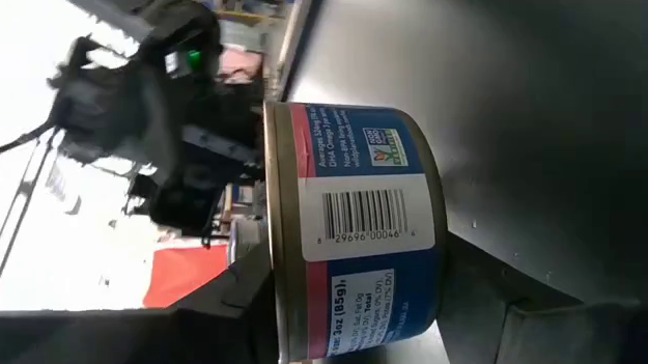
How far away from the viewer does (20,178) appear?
320.1 cm

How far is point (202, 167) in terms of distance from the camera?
0.240 m

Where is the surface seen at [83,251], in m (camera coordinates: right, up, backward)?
(-2.692, -0.778, -3.760)

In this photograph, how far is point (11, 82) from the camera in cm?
290.6

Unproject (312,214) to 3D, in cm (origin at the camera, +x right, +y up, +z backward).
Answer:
(-0.3, -0.7, -7.7)

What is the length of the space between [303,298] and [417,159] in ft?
0.155

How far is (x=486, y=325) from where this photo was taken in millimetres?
66

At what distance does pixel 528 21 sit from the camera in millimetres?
161

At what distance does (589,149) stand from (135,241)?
4742 millimetres

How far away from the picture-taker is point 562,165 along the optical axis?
0.456 ft

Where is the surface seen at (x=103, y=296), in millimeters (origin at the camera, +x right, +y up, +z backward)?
(-2676, -1383, -4063)

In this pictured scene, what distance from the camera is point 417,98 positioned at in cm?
25.0

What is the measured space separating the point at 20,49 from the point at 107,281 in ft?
8.527

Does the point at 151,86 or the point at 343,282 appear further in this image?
the point at 151,86

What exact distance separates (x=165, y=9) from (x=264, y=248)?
0.302m

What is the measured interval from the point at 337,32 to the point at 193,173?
0.300m

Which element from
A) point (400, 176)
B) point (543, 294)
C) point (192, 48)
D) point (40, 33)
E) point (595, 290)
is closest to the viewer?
point (543, 294)

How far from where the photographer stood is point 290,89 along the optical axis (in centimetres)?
69.9

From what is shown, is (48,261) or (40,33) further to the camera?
(48,261)

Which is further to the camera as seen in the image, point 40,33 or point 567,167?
point 40,33

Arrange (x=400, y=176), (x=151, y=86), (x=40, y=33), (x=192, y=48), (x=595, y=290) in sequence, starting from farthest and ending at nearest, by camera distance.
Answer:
(x=40, y=33) > (x=192, y=48) > (x=151, y=86) > (x=595, y=290) > (x=400, y=176)

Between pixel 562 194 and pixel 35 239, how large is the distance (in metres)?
4.479

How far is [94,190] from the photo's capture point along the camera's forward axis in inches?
145.64
